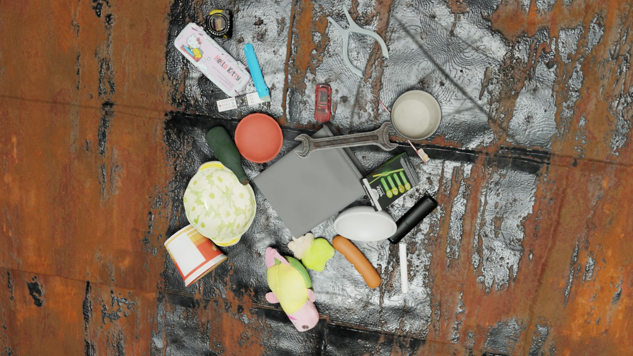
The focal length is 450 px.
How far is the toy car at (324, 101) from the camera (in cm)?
108.5
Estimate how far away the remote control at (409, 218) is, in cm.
110.8
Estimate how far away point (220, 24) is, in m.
1.07
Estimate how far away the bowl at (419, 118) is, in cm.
103.7
